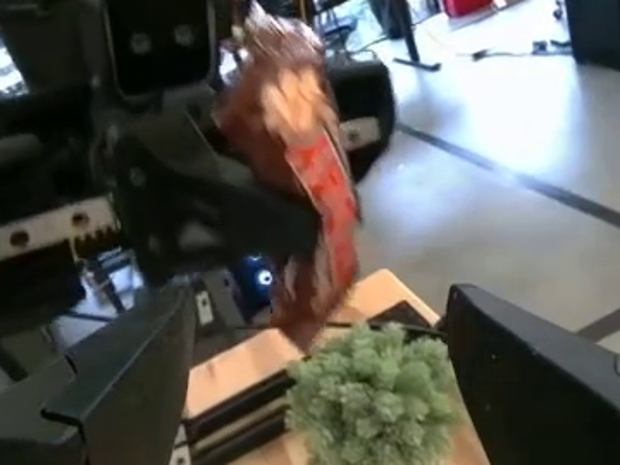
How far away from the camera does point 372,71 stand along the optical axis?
24.5 cm

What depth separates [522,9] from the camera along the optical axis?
15.671 feet

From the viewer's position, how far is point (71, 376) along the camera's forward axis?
0.067 meters

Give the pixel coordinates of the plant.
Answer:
(371,402)

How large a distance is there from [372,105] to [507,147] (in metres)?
2.850

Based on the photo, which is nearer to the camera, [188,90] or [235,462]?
[188,90]

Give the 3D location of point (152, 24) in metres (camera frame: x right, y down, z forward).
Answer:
(-0.060, -0.079, 0.209)

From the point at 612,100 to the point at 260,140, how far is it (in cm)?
325.8

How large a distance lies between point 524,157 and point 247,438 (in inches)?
97.97

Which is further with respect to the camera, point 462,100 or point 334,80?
point 462,100

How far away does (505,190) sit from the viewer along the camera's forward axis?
8.407ft

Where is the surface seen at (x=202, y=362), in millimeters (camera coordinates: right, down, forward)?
(-152, 182, 785)

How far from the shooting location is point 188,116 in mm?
192

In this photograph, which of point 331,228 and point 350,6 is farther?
point 350,6

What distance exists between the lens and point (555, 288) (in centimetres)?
189.8

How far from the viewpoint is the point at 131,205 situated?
0.606ft

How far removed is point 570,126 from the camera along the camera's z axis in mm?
2857

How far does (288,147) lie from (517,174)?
2.699m
